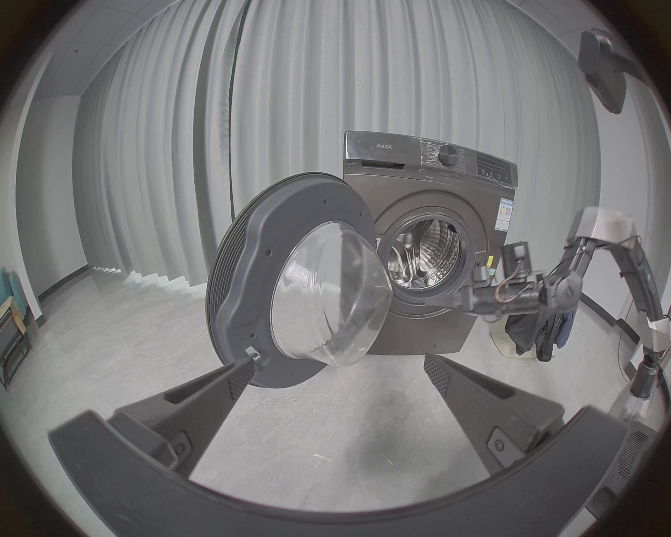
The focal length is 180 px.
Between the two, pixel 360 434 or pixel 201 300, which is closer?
pixel 360 434

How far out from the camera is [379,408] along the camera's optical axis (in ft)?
1.754

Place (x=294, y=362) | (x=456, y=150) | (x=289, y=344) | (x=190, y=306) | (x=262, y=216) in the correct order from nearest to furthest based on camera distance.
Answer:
(x=262, y=216)
(x=289, y=344)
(x=294, y=362)
(x=456, y=150)
(x=190, y=306)

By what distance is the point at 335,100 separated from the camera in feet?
2.558

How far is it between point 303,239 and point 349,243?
87mm

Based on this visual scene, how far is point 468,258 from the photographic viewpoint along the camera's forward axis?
1.777 ft

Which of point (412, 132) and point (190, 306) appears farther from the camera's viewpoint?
point (190, 306)

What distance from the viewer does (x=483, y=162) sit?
408 mm

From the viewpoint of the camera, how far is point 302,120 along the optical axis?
82.5 cm

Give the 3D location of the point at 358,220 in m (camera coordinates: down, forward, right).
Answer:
(-0.104, 0.391, 0.051)

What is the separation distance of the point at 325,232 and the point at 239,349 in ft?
0.729

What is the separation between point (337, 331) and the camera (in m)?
0.277

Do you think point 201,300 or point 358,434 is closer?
point 358,434

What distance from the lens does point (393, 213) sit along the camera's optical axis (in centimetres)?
51.4

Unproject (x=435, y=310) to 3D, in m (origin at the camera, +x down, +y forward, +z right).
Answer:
(0.163, 0.630, 0.385)

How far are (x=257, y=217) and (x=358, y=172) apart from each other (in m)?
0.367

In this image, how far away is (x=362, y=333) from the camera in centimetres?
31.3

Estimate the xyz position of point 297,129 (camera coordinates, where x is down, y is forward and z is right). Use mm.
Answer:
(-781, 858, -209)

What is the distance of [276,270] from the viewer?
0.247 m

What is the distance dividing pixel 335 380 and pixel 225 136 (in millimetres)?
1432

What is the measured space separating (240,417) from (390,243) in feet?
2.536

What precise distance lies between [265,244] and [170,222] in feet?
4.328

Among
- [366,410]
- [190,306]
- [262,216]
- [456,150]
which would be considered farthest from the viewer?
[190,306]
